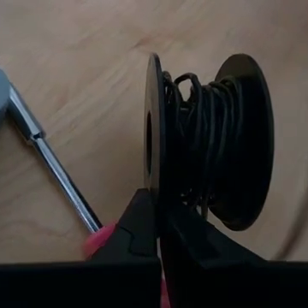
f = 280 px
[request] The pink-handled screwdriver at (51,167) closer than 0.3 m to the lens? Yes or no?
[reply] yes
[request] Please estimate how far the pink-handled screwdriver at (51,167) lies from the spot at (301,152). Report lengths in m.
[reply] 0.158 m
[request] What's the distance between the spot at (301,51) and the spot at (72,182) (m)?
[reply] 0.215 m
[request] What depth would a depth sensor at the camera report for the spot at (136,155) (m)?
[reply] 0.145 m
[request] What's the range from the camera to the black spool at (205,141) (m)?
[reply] 0.100 m
